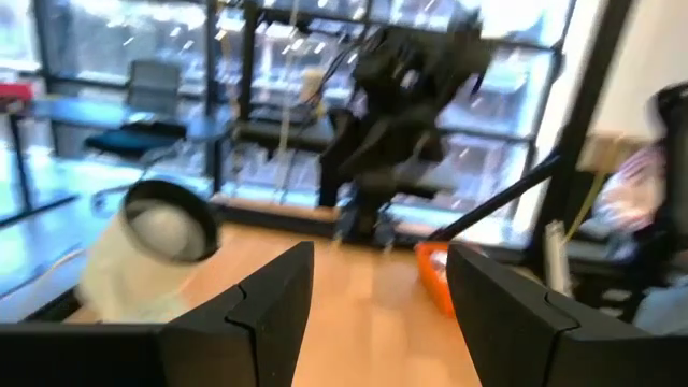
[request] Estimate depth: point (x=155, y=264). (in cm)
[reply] Roughly 34.0 cm.
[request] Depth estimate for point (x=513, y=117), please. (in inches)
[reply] Roughly 130.4 in.
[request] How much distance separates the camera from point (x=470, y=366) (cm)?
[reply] Roughly 44.5 cm.
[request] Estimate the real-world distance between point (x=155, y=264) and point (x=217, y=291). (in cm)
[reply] Roughly 19.8 cm.
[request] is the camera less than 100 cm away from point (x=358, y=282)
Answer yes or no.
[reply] Yes.
